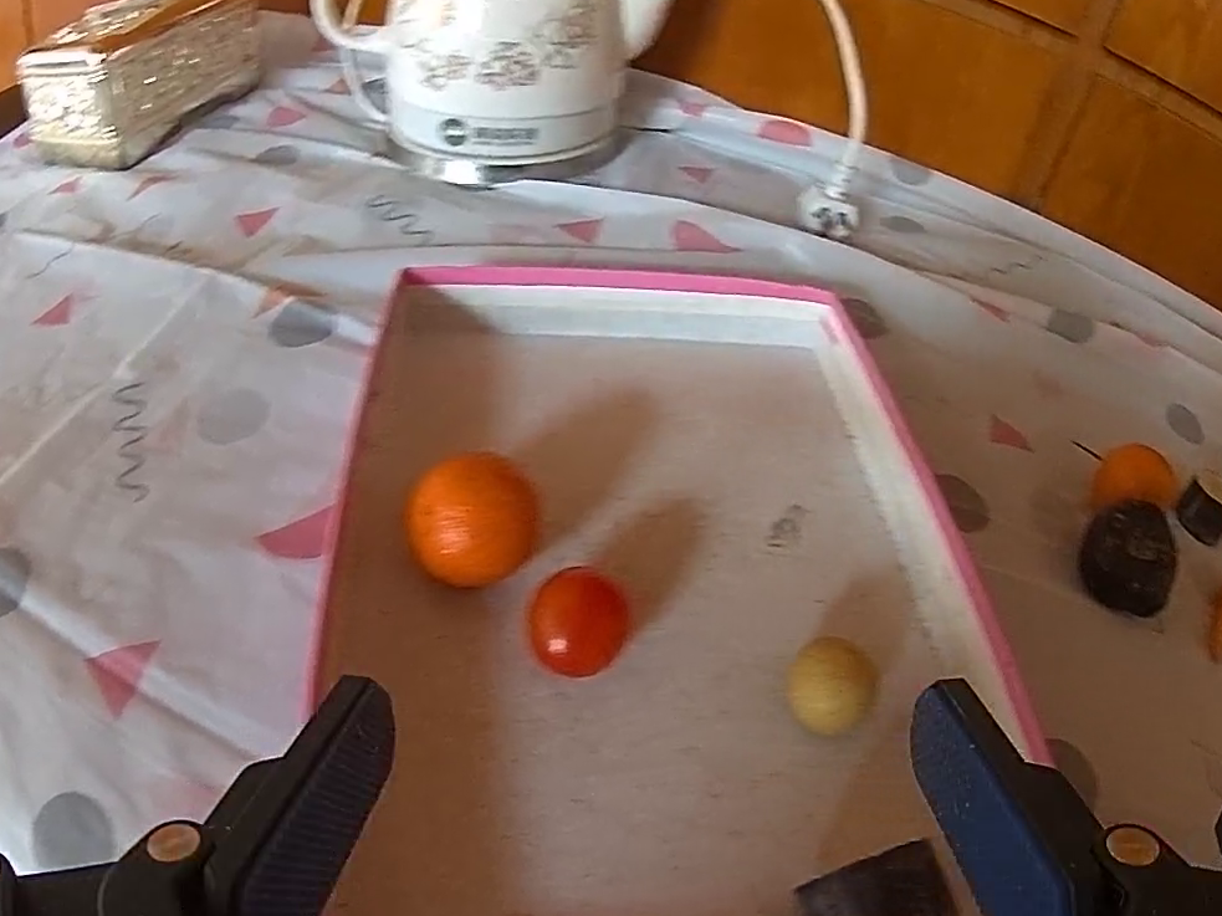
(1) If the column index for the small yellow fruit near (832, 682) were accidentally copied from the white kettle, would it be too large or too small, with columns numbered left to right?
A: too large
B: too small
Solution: B
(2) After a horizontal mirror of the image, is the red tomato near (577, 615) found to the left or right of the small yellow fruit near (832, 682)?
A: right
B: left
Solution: A
